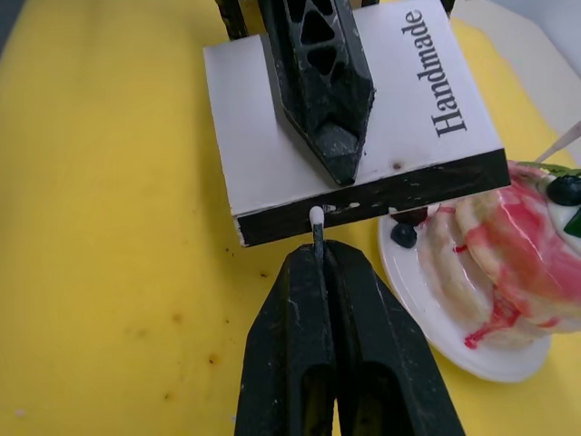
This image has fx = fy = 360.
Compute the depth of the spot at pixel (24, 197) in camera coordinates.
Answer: 138 millimeters
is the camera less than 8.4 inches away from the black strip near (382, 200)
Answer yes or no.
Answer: yes
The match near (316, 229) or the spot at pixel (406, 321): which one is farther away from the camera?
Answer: the match near (316, 229)
